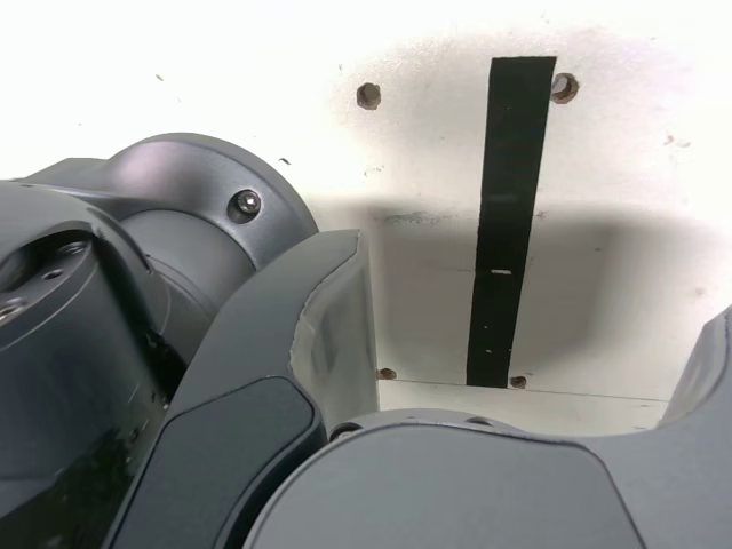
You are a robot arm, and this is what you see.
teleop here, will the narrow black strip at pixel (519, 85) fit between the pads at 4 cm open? Yes
